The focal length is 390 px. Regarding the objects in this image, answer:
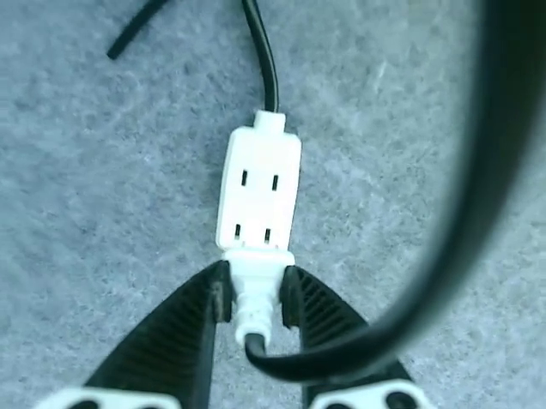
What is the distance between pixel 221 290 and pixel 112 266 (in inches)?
3.20

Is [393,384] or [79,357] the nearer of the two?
[393,384]

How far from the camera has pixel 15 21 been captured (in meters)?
0.149

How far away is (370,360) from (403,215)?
0.311ft

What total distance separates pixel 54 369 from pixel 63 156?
0.343 feet

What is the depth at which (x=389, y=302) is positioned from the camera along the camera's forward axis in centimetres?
18.0

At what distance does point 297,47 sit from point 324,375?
11.9 cm

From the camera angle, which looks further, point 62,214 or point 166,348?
point 62,214

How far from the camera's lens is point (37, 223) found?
17.0cm

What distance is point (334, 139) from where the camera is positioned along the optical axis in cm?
16.0

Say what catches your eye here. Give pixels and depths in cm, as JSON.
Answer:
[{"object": "two-prong plug", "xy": [254, 303], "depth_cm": 12.2}, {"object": "outlet socket block", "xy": [257, 189], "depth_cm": 14.8}, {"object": "desk", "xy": [102, 171], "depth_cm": 16.5}]

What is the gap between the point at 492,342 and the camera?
7.35 inches

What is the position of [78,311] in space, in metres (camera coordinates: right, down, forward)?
(-0.089, 0.049, 0.179)

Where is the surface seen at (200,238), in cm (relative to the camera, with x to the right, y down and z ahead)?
(-3.2, 1.5, 17.3)

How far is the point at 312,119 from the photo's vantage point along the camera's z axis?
158mm

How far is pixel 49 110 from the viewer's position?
0.158 m

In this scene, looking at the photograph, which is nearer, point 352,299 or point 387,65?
point 387,65

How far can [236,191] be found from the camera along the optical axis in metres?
0.148
